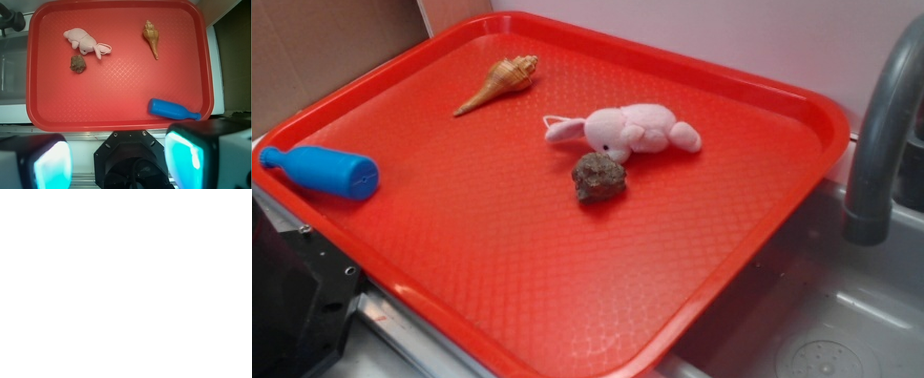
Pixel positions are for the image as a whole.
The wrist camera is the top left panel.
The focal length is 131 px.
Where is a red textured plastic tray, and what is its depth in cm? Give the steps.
Location: (118, 98)
Edges: (27, 65), (210, 65)
Apparent size = 210 - 27 = 183 px
Actual size ≈ 41.4 cm
Depth = focal length × actual size / apparent size = 131 × 41.4 / 183 = 29.6 cm
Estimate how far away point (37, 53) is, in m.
0.294
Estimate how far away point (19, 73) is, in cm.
30.0
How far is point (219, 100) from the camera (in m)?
0.302
